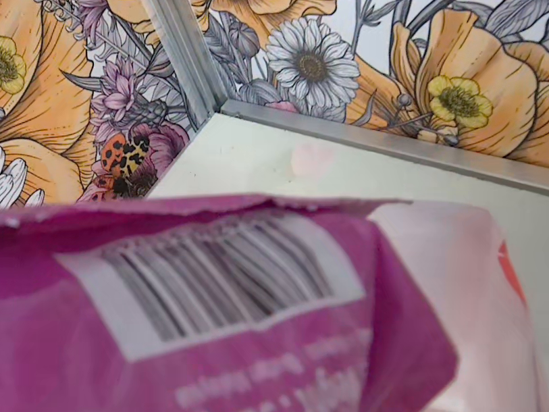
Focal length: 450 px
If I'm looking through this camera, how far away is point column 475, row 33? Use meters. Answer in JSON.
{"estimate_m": 0.490}
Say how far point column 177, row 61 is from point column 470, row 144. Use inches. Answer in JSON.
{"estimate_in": 15.5}
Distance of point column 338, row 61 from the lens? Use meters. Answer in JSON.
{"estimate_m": 0.599}
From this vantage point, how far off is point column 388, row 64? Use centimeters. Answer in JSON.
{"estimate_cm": 56.3}
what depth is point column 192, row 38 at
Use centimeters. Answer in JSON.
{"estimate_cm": 69.7}
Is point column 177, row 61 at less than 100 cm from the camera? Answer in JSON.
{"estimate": true}
